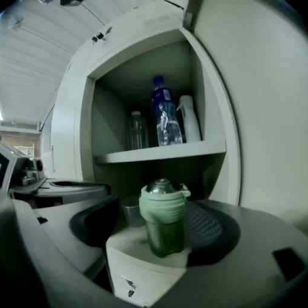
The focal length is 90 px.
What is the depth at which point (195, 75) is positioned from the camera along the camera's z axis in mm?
194

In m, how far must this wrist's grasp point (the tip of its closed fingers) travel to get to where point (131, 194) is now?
0.275

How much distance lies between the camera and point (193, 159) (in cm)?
43.8

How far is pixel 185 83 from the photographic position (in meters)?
0.271

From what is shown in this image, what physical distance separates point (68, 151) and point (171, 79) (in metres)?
0.372

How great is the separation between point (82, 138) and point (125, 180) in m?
0.213

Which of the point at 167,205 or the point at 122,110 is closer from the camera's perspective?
the point at 167,205

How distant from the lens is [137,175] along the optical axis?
0.388m

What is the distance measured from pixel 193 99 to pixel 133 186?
42.5 cm

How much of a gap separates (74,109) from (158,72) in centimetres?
25.4

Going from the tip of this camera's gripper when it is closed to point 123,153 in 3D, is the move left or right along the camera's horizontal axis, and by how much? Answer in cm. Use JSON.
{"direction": "left", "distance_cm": 5.1}

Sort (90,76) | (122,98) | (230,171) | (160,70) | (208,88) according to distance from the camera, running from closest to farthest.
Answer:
(230,171) < (208,88) < (90,76) < (160,70) < (122,98)

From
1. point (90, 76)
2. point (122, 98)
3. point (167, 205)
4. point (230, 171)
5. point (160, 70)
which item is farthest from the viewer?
point (122, 98)

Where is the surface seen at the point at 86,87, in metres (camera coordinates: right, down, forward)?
(-0.165, -0.162, 0.160)

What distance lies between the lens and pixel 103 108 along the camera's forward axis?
0.242 metres

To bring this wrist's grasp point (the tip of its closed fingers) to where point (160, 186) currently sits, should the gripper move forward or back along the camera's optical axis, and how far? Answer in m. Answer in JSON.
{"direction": "forward", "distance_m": 0.033}

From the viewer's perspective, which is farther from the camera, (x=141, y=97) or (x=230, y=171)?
(x=141, y=97)

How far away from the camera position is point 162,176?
1.635 ft

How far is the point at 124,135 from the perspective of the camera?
1.116ft

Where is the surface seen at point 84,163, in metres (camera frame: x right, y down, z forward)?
(-0.146, 0.021, 0.162)

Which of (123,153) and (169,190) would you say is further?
(123,153)

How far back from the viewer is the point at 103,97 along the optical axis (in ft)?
0.780

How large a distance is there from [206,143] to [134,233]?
267 mm

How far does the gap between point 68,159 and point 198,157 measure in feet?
1.656

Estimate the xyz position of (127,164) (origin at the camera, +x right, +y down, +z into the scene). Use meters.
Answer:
(-0.101, 0.041, 0.340)

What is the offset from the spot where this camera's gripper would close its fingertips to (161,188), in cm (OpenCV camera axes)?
(2.3, 0.0, 3.0)

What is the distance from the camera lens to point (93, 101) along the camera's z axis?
21.1 cm
